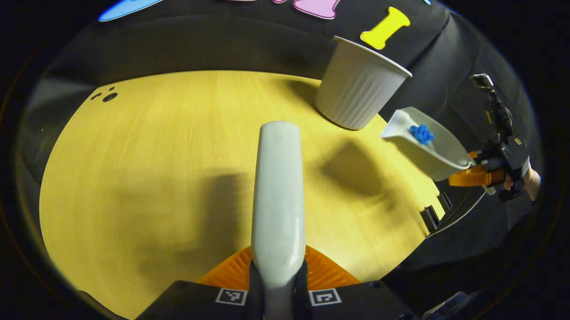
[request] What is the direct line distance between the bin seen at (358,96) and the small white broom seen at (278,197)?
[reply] approx. 407 mm
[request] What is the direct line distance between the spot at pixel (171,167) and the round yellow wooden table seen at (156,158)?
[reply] approx. 42 mm
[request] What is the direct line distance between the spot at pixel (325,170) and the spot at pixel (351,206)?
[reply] approx. 98 mm
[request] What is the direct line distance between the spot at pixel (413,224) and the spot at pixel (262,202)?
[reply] approx. 423 mm
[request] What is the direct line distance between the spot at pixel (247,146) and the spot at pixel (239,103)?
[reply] approx. 174 mm
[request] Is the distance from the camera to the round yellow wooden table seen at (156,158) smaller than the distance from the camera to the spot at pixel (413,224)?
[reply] yes
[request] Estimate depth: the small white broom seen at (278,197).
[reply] approx. 117 mm
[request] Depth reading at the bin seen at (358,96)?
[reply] approx. 400 mm
